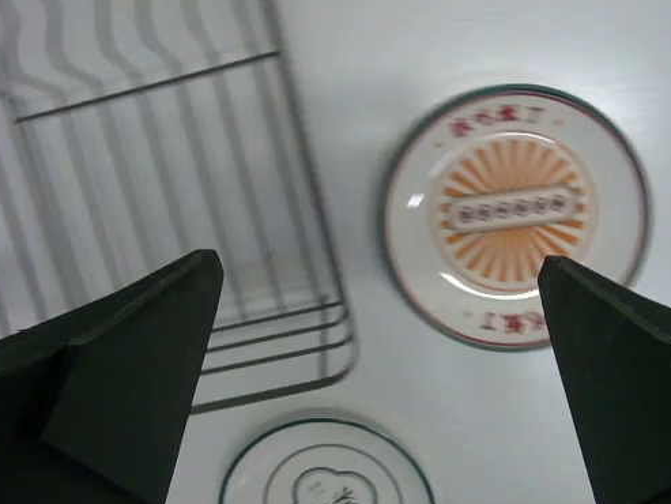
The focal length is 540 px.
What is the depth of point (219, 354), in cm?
43.5
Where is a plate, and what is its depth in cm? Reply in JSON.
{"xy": [516, 175], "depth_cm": 41.0}
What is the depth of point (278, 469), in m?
0.446
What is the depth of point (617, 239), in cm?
41.3
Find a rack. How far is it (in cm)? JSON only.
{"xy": [123, 117], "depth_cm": 41.3}
